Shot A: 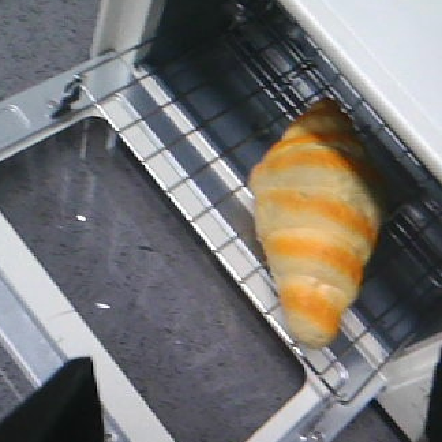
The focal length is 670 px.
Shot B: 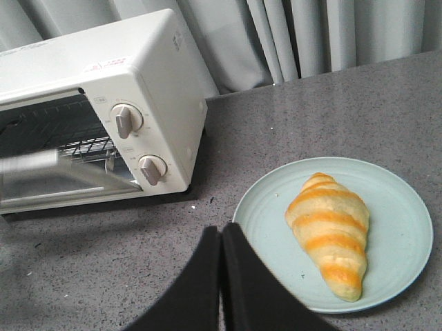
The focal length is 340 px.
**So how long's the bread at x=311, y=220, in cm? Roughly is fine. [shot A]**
approx. 11 centimeters

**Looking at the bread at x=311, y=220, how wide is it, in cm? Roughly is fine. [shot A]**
approx. 7 centimeters

